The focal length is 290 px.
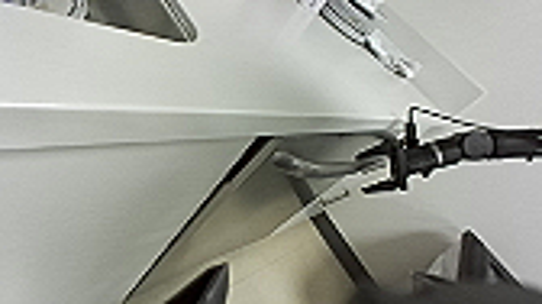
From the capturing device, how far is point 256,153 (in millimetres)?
452

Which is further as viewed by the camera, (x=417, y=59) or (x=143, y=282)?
(x=417, y=59)

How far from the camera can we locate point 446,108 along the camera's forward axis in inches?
47.72

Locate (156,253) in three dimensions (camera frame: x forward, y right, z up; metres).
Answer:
(0.646, -0.252, -0.224)

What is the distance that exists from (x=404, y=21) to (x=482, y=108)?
1.588ft

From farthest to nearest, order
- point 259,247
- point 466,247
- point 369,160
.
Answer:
point 259,247 > point 466,247 > point 369,160

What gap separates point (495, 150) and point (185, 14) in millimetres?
672

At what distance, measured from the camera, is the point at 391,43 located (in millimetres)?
1249

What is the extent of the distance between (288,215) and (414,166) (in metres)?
0.562

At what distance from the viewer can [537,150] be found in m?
0.622

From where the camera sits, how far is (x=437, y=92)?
48.27 inches

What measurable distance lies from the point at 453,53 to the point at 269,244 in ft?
3.765

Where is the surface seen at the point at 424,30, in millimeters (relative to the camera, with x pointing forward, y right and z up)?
(1230, 645, 509)

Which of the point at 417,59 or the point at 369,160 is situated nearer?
the point at 369,160

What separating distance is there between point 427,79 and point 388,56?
0.268m

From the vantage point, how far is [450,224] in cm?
125.6

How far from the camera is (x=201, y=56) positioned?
0.347m

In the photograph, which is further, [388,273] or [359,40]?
[388,273]

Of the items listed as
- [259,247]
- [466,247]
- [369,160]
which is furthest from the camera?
[259,247]

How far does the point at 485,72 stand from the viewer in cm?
112.3

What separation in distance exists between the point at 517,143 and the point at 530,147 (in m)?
0.025

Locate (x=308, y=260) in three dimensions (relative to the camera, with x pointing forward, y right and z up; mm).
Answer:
(1490, 190, -551)

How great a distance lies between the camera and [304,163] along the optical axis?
19.15 inches
